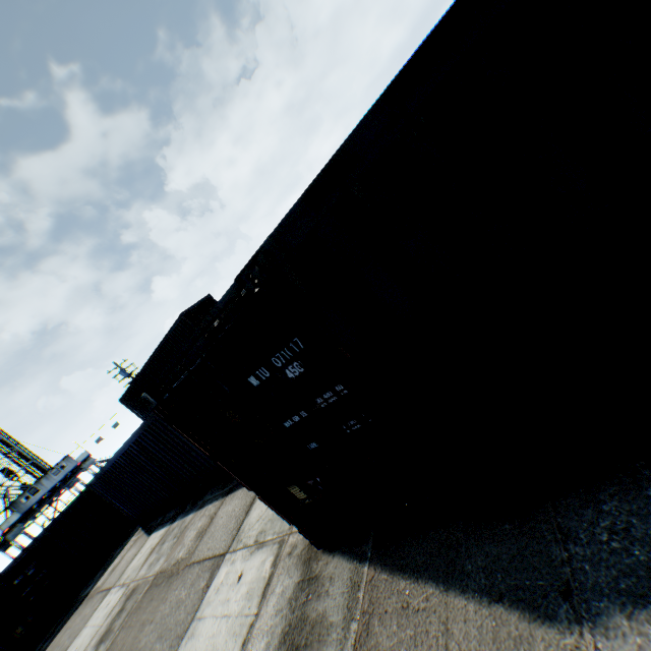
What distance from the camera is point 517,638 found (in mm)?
2148

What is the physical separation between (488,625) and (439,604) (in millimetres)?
442

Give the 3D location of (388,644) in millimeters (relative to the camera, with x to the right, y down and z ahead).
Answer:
(527, 2688, 2744)

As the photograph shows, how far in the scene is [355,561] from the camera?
3678mm

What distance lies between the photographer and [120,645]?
684cm

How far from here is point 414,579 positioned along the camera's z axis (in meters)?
2.99

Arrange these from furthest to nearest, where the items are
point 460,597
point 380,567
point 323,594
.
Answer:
point 323,594, point 380,567, point 460,597

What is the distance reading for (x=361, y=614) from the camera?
10.3 feet

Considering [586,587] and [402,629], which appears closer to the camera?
[586,587]

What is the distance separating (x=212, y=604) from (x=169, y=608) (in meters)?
1.90

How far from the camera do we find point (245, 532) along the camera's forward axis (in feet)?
20.7

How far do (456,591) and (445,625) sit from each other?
243 mm

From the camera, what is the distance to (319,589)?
12.4 feet

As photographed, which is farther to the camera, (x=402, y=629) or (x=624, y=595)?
(x=402, y=629)

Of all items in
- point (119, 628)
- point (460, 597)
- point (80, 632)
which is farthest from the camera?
point (80, 632)

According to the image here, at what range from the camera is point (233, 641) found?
13.9ft

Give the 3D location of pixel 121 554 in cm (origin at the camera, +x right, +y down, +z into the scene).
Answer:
(-839, 943, 1338)

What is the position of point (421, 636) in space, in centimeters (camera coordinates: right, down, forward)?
(77, 248, 260)

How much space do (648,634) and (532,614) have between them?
0.62 metres

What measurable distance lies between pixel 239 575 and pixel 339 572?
8.37 feet

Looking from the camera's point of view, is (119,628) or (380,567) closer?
(380,567)

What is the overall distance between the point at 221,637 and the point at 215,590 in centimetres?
117

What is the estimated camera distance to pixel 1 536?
3619 centimetres
